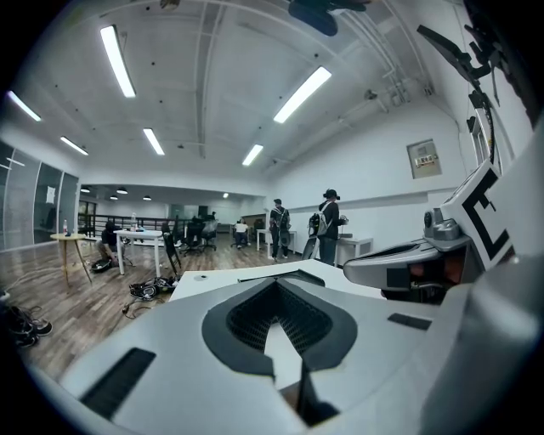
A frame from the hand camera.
Which sits further from the lens, the spot at pixel (273, 144) or the spot at pixel (216, 206)?
Answer:
The spot at pixel (216, 206)
What depth does the camera see the spot at pixel (320, 161) at? (in m)
Answer:
2.92 m
camera to the spot at pixel (322, 185) distance pls
(in m)
Answer:
2.88 m
Depth of the spot at pixel (304, 273) from the viewer? (in m)
Answer:
0.44 m
